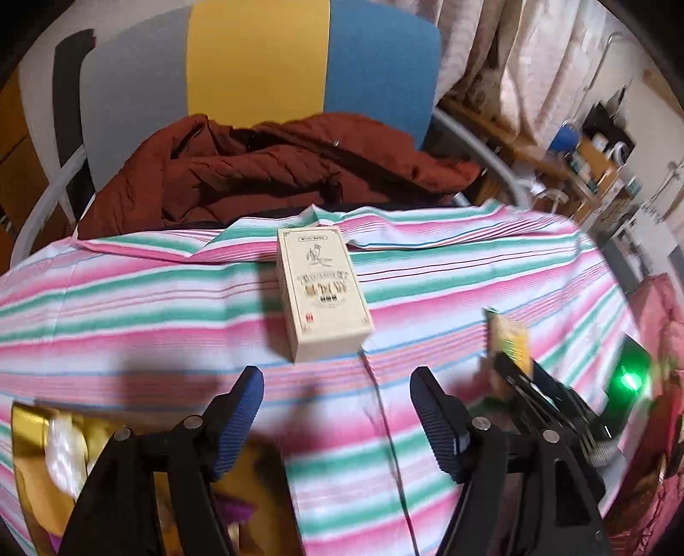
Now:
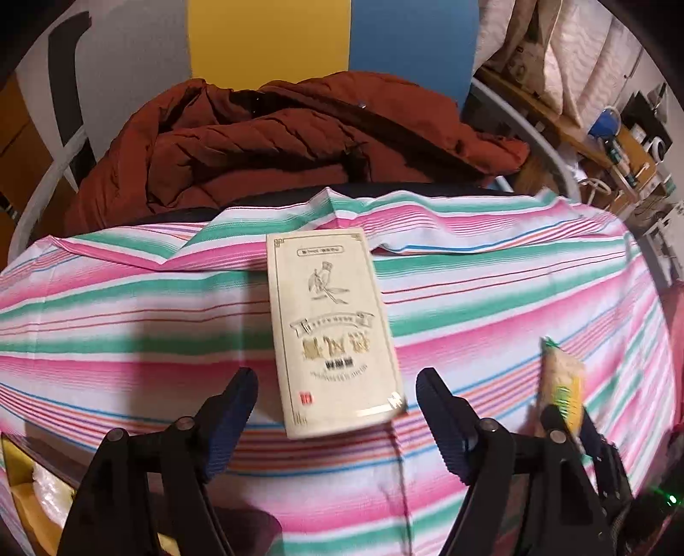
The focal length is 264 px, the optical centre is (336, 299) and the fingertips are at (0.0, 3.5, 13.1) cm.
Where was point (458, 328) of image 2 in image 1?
[411, 299]
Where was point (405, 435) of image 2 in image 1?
[379, 371]
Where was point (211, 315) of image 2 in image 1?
[229, 293]
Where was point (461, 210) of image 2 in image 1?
[412, 219]
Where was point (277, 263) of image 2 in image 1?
[286, 245]
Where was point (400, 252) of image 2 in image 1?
[365, 248]
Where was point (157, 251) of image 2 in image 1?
[182, 248]
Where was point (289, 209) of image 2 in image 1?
[285, 220]
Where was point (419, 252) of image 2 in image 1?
[378, 248]
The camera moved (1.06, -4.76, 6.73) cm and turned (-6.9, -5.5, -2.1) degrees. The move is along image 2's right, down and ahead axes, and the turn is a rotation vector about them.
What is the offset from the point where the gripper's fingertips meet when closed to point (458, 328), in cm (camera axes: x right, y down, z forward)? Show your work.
Same point in image 1: (411, 299)
Lens distortion: small
With the camera's turn undone = (411, 299) rotated by (6.9, 5.5, 2.1) degrees = (440, 270)
Parallax in y = 270 - 328 = -58 px
Pixels from centre = 270 - 299 = -29 px
Depth = (focal length * move down - pixels from centre * move ahead) / parallax = (264 * (-4.76) - (-29) * 6.73) / (-58) = (-1256.64 - (-195.17)) / (-58) = -1061.47 / (-58) = 18.3 cm
Right of the camera ≈ 9.2 cm
Down from the camera ≈ 2.2 cm
Offset = (right, down, depth) - fingertips = (9.2, 2.2, 18.3) - (0.0, 3.5, 13.1) = (9.2, -1.3, 5.2) cm
Would closing now pinch that exact spot? no
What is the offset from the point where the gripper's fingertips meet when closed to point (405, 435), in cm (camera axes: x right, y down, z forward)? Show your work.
Same point in image 1: (379, 371)
Lens distortion: too large to triangulate
Estimated depth ≈ 14.0 cm
Right of the camera ≈ 4.2 cm
Down from the camera ≈ 8.2 cm
Offset = (right, down, depth) - fingertips = (4.2, 8.2, 14.0) - (0.0, 3.5, 13.1) = (4.2, 4.7, 0.9) cm
Would closing now pinch that exact spot? no
